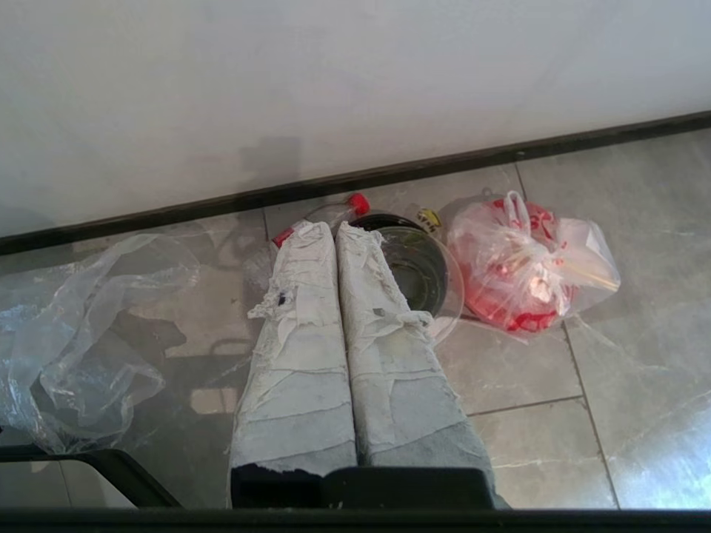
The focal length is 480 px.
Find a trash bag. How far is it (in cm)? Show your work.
Pixel: (535, 256)
Endpoints: (464, 281), (603, 235)
Size in the image = √((603 - 464)² + (281 - 235)²) = 146 px
True size ≈ 18.9 cm
Distance = focal length · true size / size in the image = 480 · 18.9 / 146 = 62.1 cm
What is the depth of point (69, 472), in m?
0.437
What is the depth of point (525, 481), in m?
0.640
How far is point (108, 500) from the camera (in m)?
0.432
